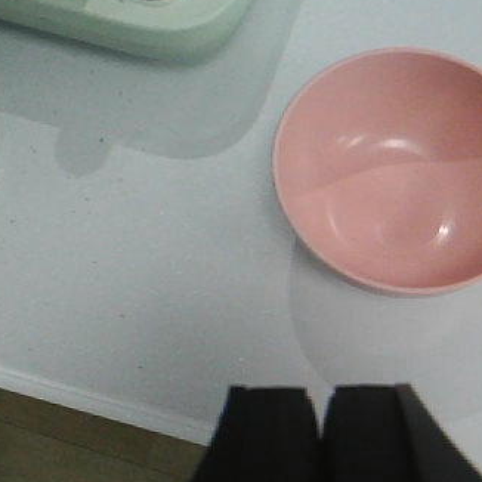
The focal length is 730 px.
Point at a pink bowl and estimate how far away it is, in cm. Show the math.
Pixel: (408, 161)
Endpoints: (343, 60), (474, 278)
Span in the image = sqrt((474 - 343)**2 + (278 - 60)**2) = 254 px
Real span ~ 13.3 cm
Distance from the camera = focal length * real span / span in the image = 730 * 13.3 / 254 = 38.2 cm
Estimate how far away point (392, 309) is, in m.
0.387
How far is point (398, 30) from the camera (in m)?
0.457
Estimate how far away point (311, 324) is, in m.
0.383
